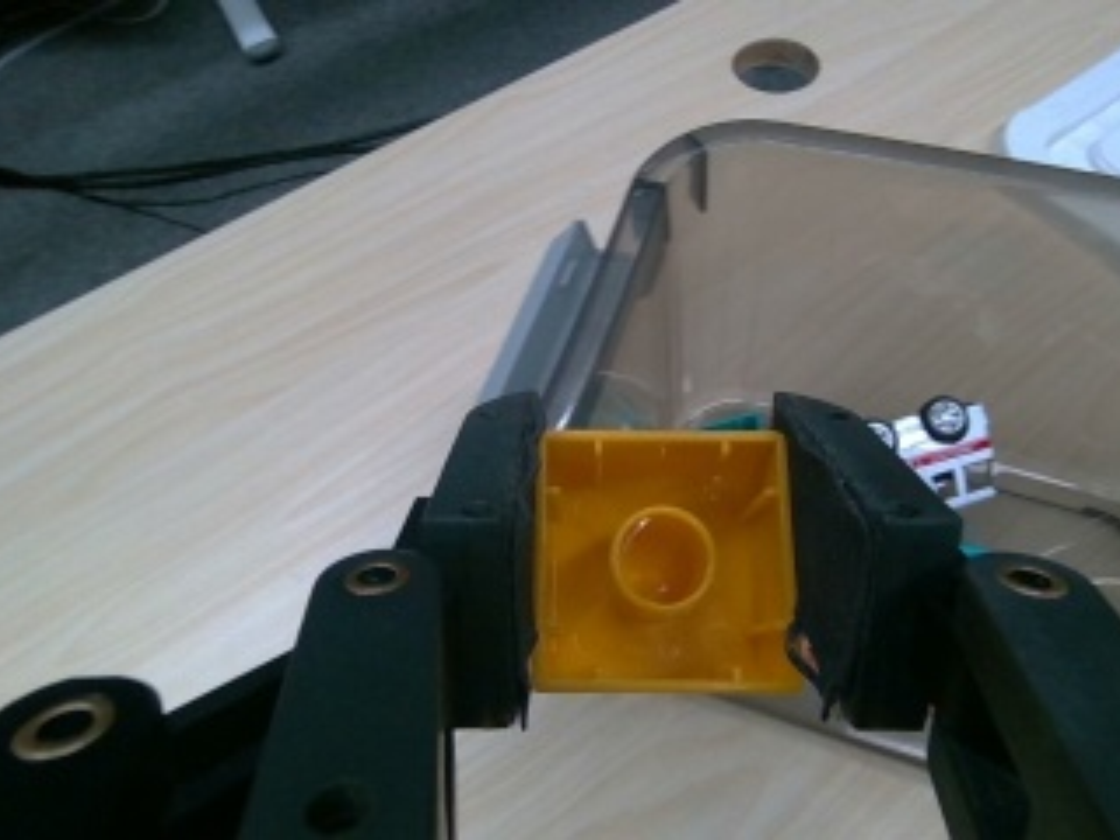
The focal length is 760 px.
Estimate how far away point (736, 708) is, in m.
0.269
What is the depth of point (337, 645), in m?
0.061
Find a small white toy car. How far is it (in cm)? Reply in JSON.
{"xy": [939, 439], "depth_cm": 26.5}
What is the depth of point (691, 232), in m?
0.242
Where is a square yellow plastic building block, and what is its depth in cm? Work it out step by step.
Position in the image: (666, 589)
Endpoints: (666, 435), (666, 691)
Apparent span = 691 - 435 = 256 px
Real span ~ 3.1 cm
Depth = focal length * real span / apparent span = 760 * 3.1 / 256 = 9.2 cm
